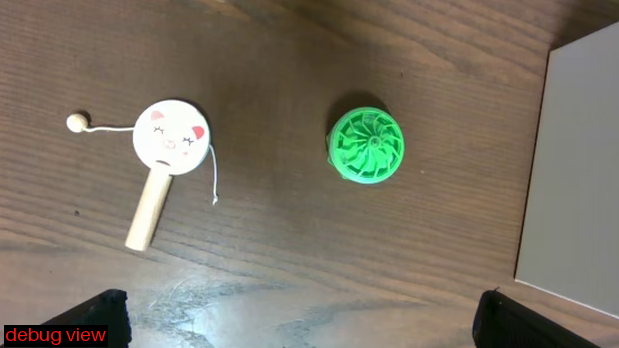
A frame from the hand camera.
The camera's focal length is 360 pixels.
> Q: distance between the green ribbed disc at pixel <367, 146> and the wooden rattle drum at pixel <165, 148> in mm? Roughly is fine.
Approximately 134 millimetres.
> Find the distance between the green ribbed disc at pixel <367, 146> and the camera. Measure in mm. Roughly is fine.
Depth: 243 millimetres.
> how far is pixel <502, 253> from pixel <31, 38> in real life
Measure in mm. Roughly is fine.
I get 375 millimetres.
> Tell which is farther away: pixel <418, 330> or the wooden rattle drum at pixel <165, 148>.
Pixel <418, 330>, by depth.
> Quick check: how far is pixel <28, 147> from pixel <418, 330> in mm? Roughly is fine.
Roughly 307 millimetres.
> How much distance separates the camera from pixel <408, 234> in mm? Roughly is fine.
Maybe 277 millimetres.
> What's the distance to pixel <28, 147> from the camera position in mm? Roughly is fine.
Depth: 234 millimetres.
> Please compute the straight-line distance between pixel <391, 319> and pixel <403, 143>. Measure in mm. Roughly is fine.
I'd say 132 millimetres.
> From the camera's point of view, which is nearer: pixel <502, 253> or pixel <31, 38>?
That's pixel <31, 38>.
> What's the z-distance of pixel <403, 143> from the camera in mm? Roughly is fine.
Roughly 251 millimetres from the viewpoint.
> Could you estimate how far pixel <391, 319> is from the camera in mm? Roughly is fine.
Depth: 273 millimetres.
